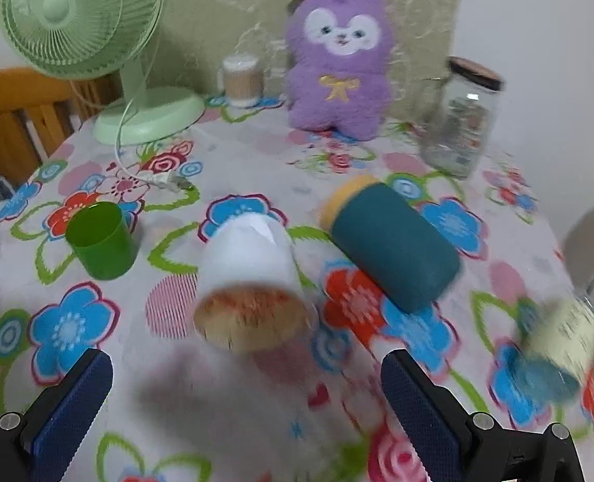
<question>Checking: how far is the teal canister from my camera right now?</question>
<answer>Depth: 8.6 inches.</answer>
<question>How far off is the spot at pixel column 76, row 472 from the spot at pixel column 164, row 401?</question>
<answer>approx 3.3 inches</answer>
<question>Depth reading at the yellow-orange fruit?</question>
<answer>I can't see the yellow-orange fruit here.</answer>
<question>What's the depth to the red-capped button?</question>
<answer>I can't see the red-capped button here.</answer>
